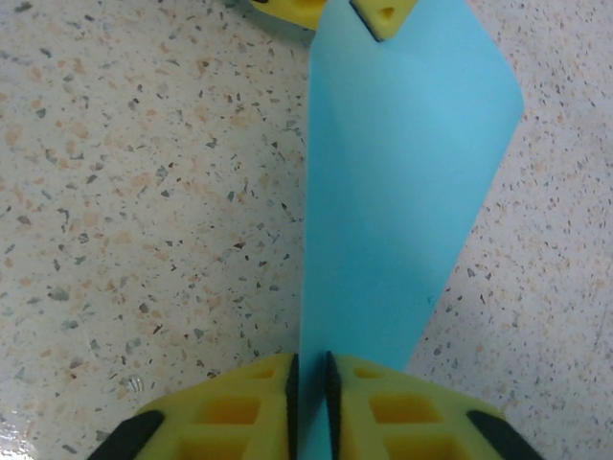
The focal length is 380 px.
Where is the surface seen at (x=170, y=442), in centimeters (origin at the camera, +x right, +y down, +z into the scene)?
(-2.1, 3.1, 5.6)

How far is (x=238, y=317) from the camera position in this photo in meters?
0.112

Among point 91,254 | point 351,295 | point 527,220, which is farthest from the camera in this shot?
point 527,220

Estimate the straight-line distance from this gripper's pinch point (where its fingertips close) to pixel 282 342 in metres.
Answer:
0.026

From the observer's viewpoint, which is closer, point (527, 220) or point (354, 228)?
point (354, 228)

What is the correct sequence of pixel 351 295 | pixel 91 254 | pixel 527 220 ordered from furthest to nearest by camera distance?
pixel 527 220 > pixel 351 295 > pixel 91 254

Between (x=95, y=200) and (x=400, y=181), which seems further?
(x=400, y=181)

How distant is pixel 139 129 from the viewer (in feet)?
0.353

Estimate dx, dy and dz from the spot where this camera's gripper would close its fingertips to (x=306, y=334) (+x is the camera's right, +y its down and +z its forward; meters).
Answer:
(-0.002, -0.005, 0.015)

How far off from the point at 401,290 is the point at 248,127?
76 millimetres

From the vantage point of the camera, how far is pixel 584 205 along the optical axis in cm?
18.6

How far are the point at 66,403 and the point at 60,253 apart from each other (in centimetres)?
3.8

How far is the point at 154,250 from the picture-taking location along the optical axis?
0.346 ft

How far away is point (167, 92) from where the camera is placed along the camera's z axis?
112 millimetres

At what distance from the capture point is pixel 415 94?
137 mm

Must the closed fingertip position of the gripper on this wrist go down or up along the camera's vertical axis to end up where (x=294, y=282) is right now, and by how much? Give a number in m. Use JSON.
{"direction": "up", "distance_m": 0.019}

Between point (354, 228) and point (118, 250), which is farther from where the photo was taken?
point (354, 228)

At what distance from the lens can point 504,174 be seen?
16.5cm

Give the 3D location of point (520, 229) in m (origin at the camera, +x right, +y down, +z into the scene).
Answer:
(0.094, -0.002, 0.165)

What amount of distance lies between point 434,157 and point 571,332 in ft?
0.354

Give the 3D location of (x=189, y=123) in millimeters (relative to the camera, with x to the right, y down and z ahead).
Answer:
(-36, -34, 113)

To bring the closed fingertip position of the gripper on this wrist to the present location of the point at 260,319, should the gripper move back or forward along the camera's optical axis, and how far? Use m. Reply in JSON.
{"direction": "forward", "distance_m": 0.022}

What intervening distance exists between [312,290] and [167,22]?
9.4 cm

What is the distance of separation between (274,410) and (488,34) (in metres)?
0.184

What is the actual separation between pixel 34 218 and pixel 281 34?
9.5cm

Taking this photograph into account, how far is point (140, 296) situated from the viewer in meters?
0.103

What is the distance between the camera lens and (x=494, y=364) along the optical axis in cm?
15.0
